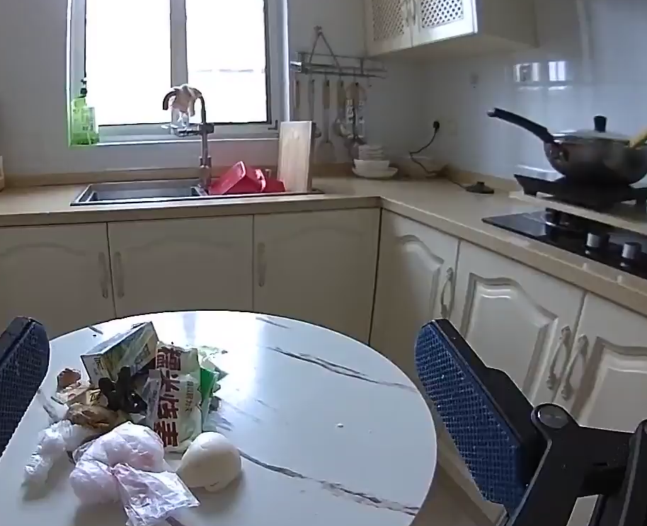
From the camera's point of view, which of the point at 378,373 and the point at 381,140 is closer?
the point at 378,373

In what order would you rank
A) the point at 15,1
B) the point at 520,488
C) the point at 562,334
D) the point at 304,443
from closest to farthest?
the point at 520,488 → the point at 304,443 → the point at 562,334 → the point at 15,1

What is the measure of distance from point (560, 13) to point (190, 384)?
159.4 centimetres

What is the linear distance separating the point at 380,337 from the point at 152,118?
126.8 cm

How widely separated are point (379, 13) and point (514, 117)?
114.7 centimetres

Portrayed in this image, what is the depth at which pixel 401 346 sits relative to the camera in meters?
1.417

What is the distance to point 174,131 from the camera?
1.584 metres

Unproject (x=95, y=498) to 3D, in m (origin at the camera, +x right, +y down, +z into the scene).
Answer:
(-0.193, 0.227, 0.324)

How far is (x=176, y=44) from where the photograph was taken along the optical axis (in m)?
1.610

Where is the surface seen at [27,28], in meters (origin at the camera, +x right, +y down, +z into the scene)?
(-1.124, -0.901, 1.236)

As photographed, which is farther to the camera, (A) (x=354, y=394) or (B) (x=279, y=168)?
(B) (x=279, y=168)

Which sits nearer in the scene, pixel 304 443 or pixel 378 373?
pixel 304 443

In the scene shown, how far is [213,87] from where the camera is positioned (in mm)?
1754

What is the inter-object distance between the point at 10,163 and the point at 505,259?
1.714 metres

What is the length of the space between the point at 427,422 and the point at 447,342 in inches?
17.51

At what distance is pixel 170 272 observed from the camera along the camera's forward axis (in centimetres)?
121.9

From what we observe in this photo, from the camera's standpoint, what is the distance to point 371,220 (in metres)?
1.445

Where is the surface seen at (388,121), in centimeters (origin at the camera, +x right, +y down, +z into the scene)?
(32.9, -65.7, 200.5)

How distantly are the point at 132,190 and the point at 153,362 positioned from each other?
107.8 centimetres

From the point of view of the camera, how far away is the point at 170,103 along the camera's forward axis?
1.420 m

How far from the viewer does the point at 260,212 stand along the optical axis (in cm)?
127.3

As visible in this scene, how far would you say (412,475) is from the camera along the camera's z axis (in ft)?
1.368

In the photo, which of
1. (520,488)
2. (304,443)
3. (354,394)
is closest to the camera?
(520,488)
